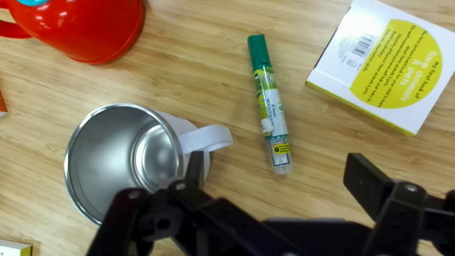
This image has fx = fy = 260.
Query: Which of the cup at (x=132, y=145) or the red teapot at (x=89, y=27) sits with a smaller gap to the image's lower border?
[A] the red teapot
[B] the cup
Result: B
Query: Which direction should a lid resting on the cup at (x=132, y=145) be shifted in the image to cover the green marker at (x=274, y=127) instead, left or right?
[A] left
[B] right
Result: B
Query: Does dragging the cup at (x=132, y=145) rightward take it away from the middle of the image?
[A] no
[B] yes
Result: A
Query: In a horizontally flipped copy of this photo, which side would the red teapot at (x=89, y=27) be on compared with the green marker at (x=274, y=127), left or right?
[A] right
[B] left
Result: A
